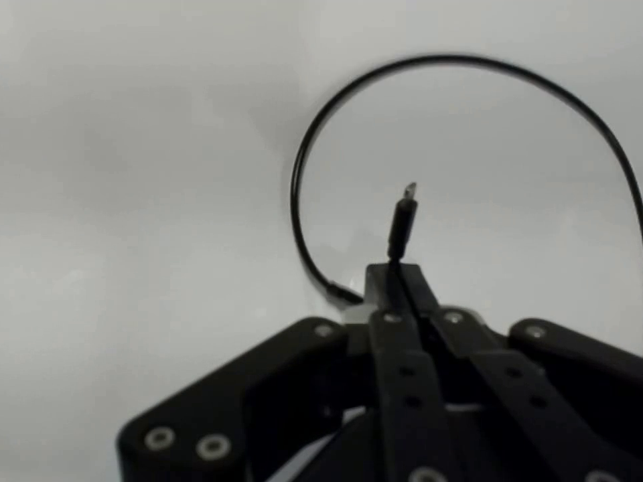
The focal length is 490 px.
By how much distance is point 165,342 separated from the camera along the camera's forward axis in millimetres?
212

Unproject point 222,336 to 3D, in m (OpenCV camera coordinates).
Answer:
(-0.045, 0.043, 0.222)

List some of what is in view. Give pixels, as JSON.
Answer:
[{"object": "connector", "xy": [401, 227]}]

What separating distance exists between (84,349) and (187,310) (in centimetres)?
4.4

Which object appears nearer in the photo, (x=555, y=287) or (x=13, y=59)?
(x=13, y=59)

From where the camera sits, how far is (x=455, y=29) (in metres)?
0.27

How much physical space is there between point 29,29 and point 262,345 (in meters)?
0.17

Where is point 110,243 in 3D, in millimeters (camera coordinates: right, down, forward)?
(-88, 1, 203)

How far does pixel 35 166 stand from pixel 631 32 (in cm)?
34.7

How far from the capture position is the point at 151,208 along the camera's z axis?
8.24 inches

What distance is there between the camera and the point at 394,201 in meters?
0.25

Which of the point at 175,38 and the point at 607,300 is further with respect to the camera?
the point at 607,300

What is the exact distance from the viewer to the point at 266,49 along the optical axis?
22.7 cm

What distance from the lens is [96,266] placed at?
0.660 feet

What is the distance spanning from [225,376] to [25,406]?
0.14 metres

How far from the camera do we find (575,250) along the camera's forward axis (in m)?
0.30

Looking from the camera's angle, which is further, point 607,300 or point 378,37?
point 607,300

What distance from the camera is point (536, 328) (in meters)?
0.12
